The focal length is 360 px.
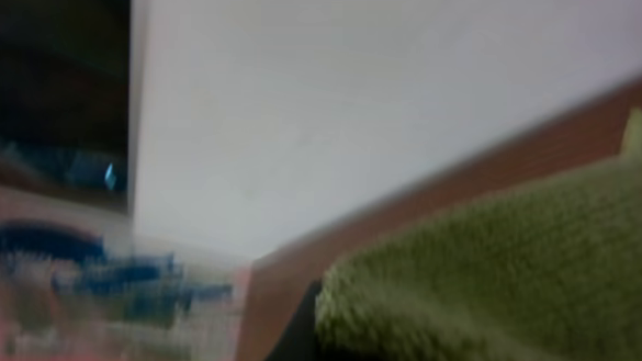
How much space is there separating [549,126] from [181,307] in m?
0.954

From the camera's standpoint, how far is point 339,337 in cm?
6.3

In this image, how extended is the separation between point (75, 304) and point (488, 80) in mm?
1039

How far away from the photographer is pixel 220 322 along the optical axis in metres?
0.984

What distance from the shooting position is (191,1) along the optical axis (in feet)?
1.021

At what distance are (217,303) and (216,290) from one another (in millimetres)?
35

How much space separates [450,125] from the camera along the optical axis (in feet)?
1.237

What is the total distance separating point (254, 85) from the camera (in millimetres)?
388

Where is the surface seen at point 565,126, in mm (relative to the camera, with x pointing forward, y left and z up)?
(301, -212, 47)

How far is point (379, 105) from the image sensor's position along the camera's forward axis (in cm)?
37.5

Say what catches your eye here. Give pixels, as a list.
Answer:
- cloth (507, 275)

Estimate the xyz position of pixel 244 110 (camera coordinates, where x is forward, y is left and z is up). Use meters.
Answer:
(0.429, 0.092, 0.085)

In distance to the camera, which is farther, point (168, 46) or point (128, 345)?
point (128, 345)

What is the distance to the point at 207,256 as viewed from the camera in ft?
3.322

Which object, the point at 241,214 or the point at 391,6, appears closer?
the point at 391,6

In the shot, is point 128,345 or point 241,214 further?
point 128,345

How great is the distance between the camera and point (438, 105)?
0.357 m

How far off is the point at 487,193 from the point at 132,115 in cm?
46.1
